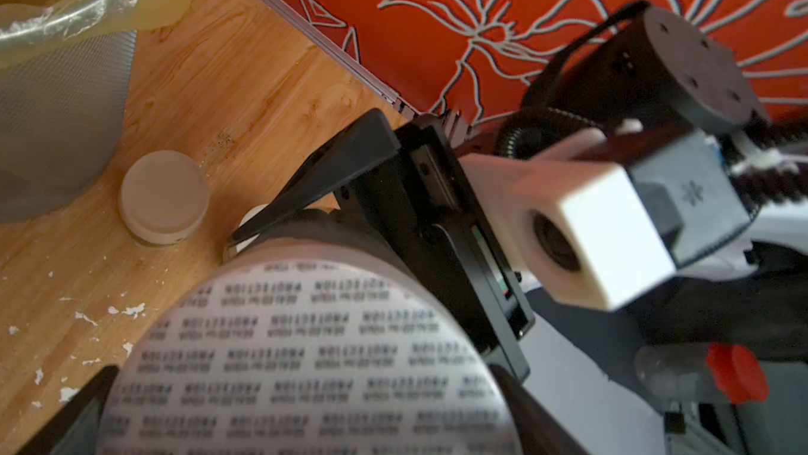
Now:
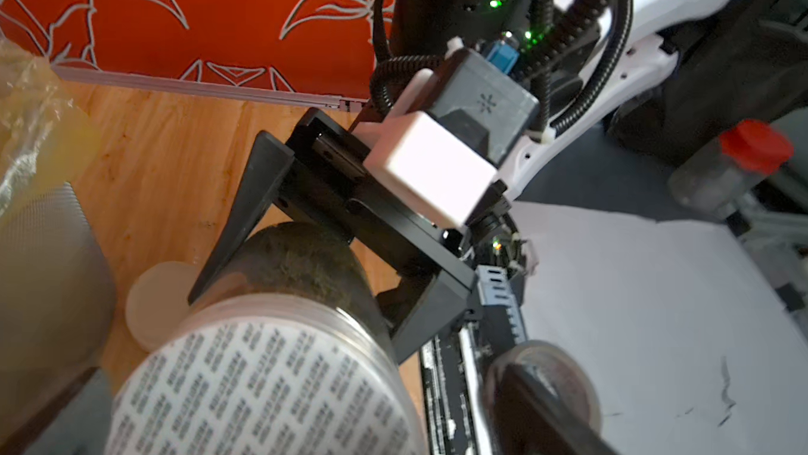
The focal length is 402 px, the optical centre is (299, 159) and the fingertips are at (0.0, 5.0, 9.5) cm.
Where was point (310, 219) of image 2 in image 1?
[369, 223]
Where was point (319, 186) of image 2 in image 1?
[395, 194]
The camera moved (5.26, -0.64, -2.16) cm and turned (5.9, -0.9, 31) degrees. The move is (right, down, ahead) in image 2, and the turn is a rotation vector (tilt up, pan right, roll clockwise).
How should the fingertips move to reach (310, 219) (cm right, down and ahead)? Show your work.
Same point in image 1: (369, 223)
Lens distortion: small
Without the rotation = (369, 223) rotated by (-5.9, 0.9, -31) degrees = (411, 216)
Shift in x = 411 − 310 = 101 px
Pixels from centre = 411 − 299 = 112 px
Depth = (focal length × move right − pixels from centre × move ahead) ÷ shift = (402 × 5.26 − 112 × (-2.16)) ÷ 101 = (2114.52 − (-241.92)) ÷ 101 = 2356.44 ÷ 101 = 23.3 cm
Right of the camera ≈ 0.6 cm
Down from the camera ≈ 3.3 cm
From the fingertips = (right, down, depth) − fingertips = (0.6, 3.3, 23.3) − (0.0, 5.0, 9.5) = (0.6, -1.7, 13.8) cm
Between the fingers? no
